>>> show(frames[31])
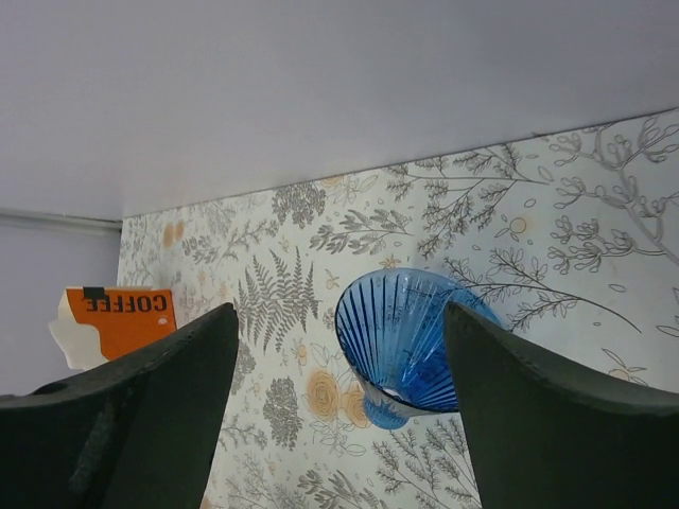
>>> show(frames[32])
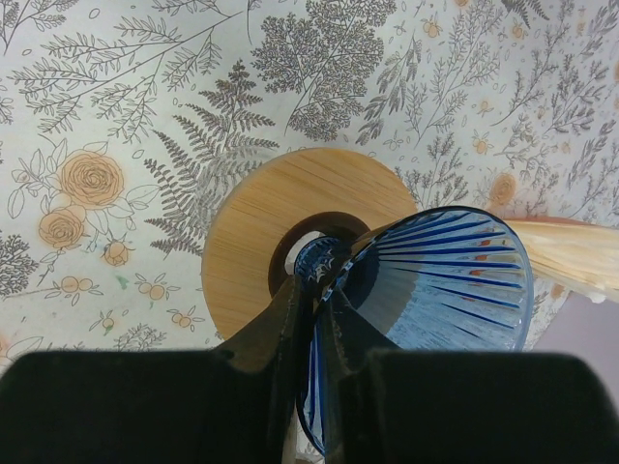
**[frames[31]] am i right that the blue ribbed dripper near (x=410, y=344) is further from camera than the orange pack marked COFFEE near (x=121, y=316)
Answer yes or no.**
no

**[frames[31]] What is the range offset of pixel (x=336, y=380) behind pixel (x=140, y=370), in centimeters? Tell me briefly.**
Around 24.3cm, I think.

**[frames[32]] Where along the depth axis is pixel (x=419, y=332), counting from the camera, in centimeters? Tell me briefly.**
The depth is 15.9cm.

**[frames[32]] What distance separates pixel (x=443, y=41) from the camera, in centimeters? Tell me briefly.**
Depth: 34.7cm.

